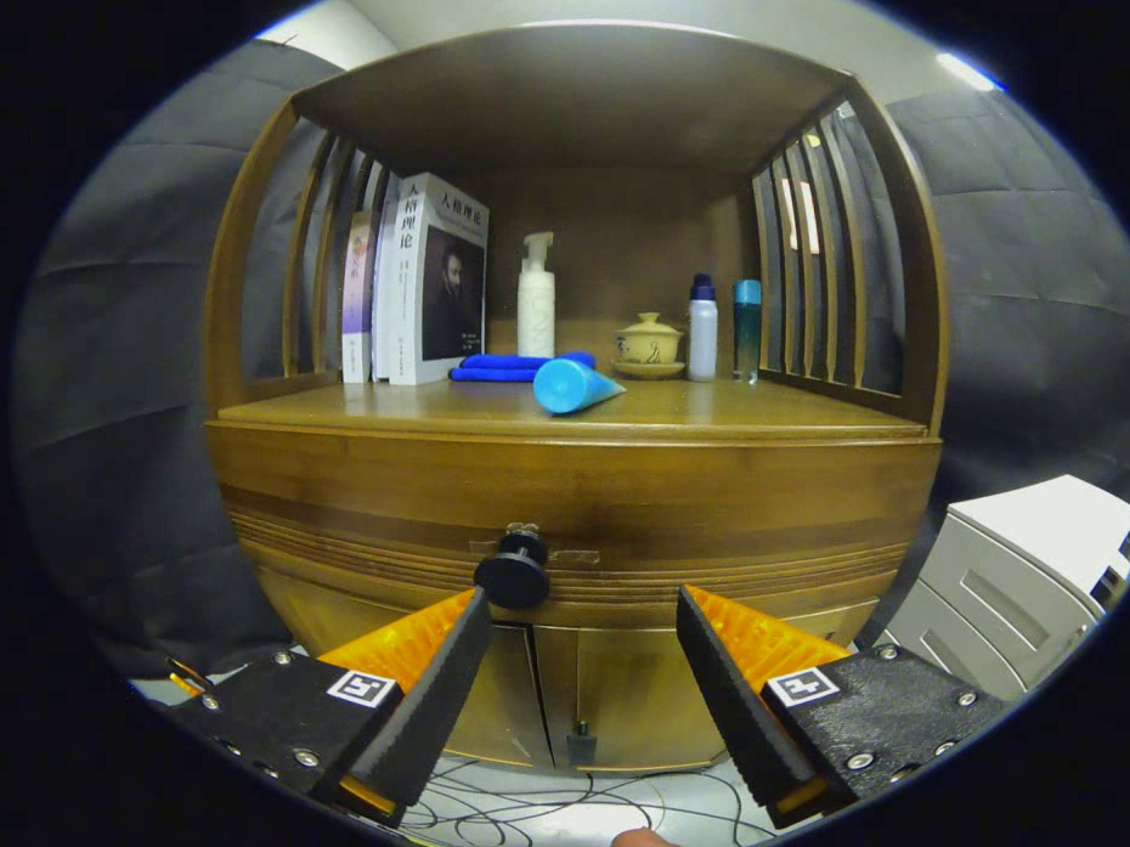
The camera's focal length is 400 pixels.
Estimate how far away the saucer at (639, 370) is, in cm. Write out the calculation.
Real span ≈ 7.2 cm
Opposite edges: (614, 369), (680, 371)
Apparent span = √((680 - 614)² + (371 - 369)²) = 66 px
Depth = focal length · real span / apparent span = 400 · 7.2 / 66 = 43.6 cm
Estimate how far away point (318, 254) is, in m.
0.333
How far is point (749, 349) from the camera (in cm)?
43.3
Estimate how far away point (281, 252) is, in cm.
54.4
